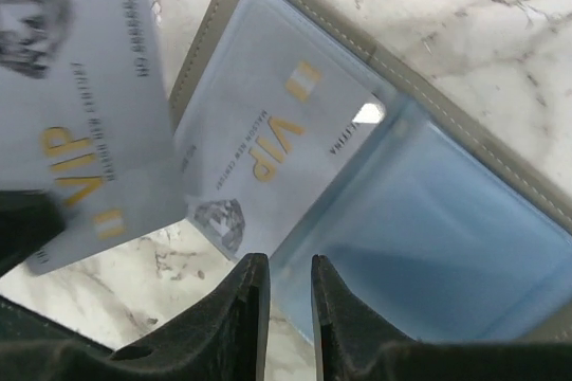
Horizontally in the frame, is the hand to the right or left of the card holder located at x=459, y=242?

left

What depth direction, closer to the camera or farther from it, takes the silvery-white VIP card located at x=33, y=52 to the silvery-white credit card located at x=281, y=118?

farther

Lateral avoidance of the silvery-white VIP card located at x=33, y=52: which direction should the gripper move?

right

